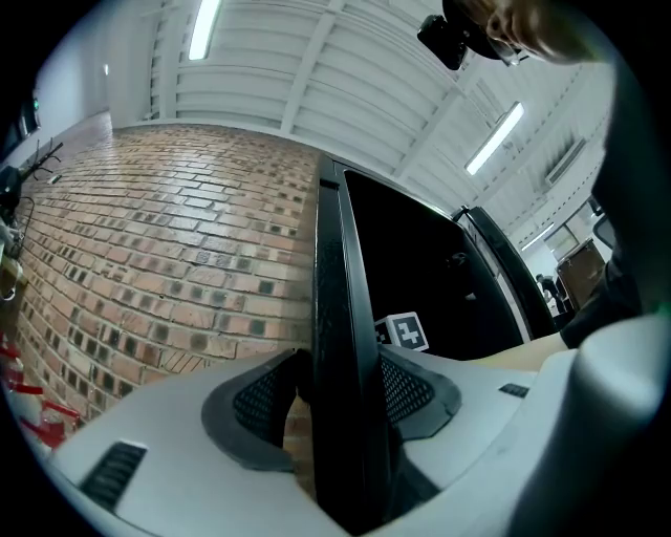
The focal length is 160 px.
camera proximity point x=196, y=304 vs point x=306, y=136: point x=196, y=304
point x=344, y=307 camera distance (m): 0.097
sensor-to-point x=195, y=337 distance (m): 0.284
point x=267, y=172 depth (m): 0.741
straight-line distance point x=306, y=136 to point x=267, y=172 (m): 1.160
